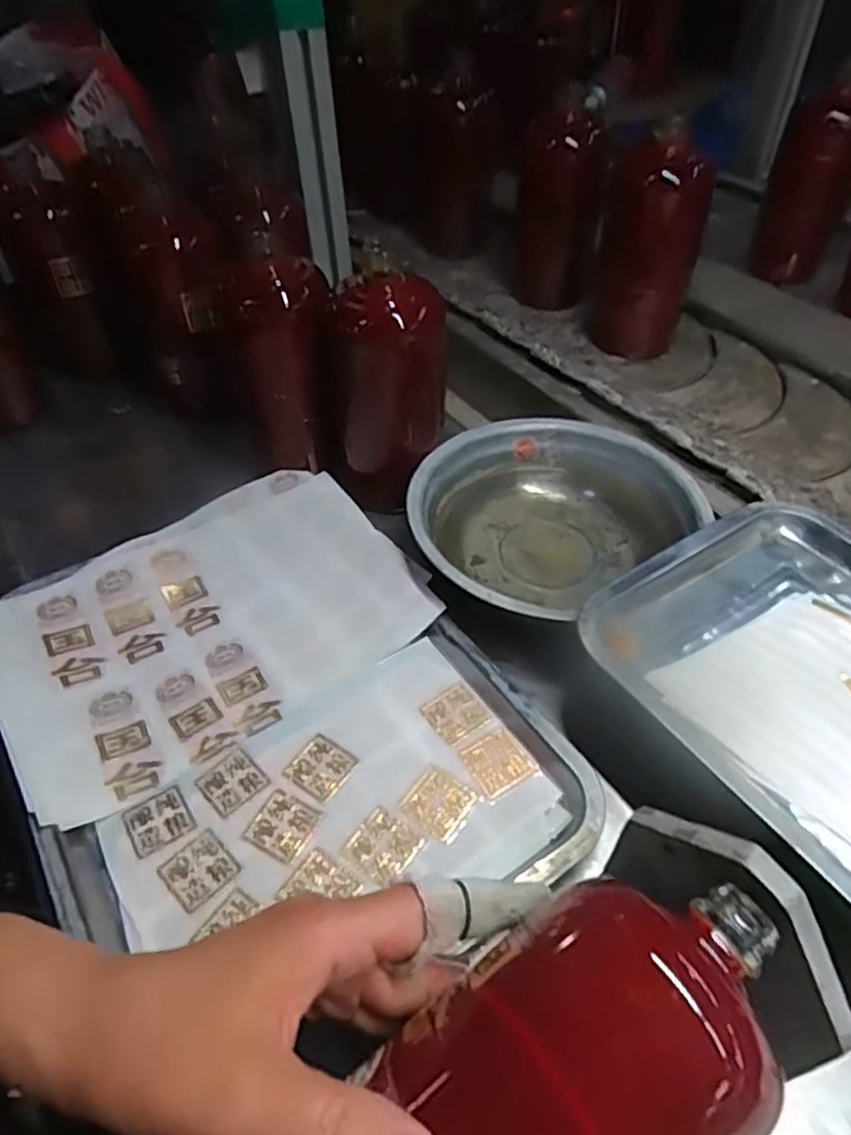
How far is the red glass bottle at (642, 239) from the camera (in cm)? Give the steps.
Opposite edges: (677, 118), (620, 357)
True span ≈ 23.3 cm
Apparent span = √((677 - 620)² + (357 - 118)²) = 246 px
Focal length ≈ 680 px
Depth = focal length × true span / apparent span = 680 × 23.3 / 246 = 64.4 cm
